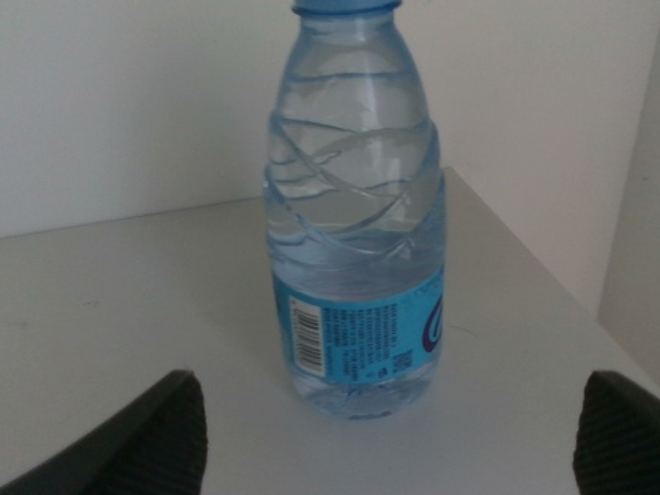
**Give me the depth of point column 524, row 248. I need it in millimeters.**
351

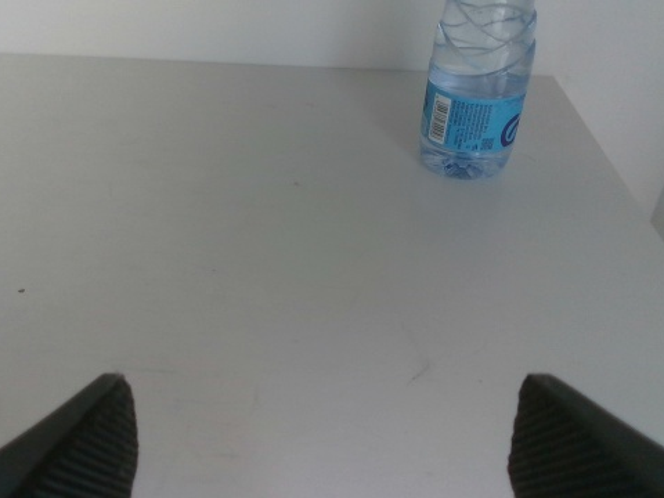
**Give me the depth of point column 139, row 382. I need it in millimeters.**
292

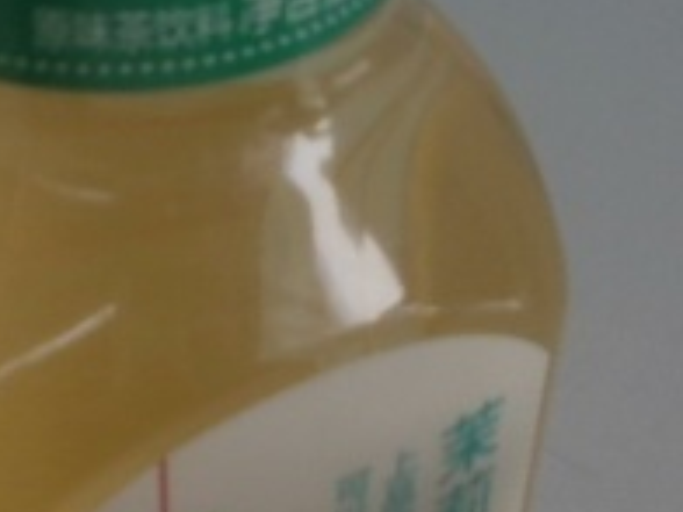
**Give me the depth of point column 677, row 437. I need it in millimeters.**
291

